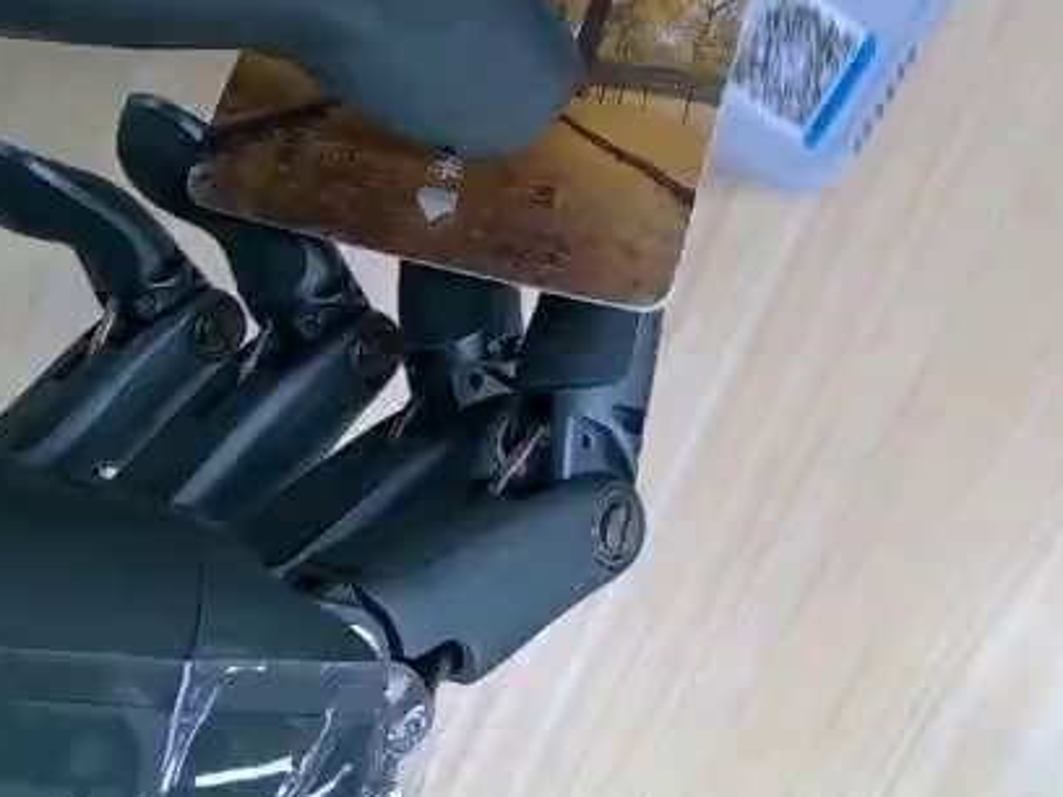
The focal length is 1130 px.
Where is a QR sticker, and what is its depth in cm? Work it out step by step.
Pixel: (806, 48)
Edge pixels: (767, 108), (837, 11)
Size in pixels = √((837 − 767)² + (108 − 11)²) = 120 px
Real size ≈ 2.2 cm
Distance from the camera = focal length × real size ÷ size in pixels = 1130 × 2.2 ÷ 120 = 20.7 cm
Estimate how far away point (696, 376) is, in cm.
24.4
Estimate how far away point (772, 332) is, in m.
0.246
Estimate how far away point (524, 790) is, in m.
0.272
